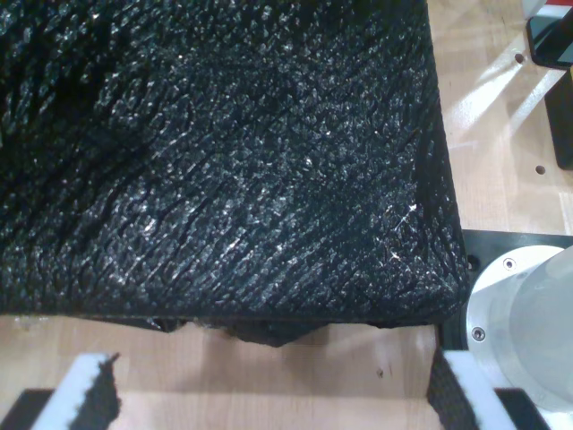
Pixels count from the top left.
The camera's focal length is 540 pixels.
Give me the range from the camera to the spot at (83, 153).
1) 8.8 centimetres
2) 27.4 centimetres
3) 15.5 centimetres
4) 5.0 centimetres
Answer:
2) 27.4 centimetres
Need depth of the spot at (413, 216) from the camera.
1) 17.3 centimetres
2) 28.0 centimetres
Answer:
2) 28.0 centimetres
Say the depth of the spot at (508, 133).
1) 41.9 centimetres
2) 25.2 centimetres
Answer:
1) 41.9 centimetres
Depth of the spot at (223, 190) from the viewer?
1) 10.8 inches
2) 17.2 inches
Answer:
1) 10.8 inches
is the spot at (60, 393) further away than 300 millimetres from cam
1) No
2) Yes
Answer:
1) No
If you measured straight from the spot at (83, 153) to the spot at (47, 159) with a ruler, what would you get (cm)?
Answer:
1.7 centimetres
